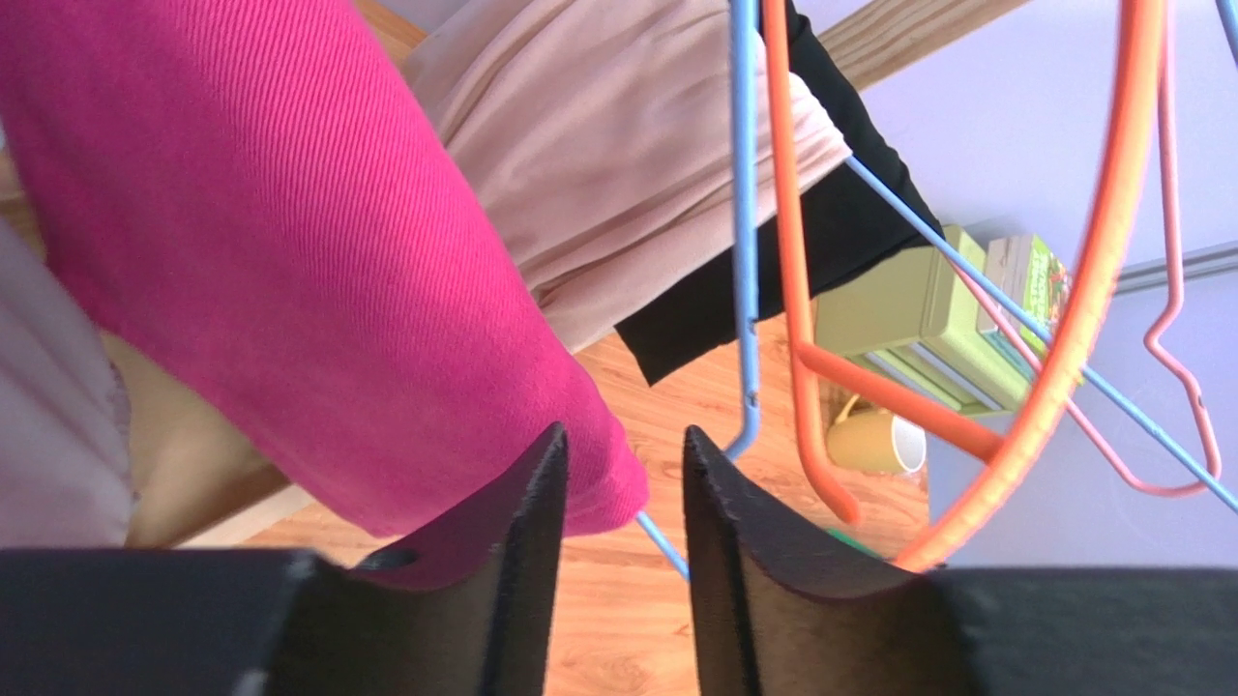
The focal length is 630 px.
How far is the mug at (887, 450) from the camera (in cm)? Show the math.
Physical size: about 12.0 cm
Edges: (833, 422), (921, 467)
Size in pixels = sqrt((921 - 833)^2 + (467 - 422)^2) = 99 px
Depth = focal length * physical size / size in pixels = 630 * 12.0 / 99 = 76.4 cm
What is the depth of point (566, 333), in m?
0.407
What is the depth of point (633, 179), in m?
0.318
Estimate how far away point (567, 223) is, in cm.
35.1
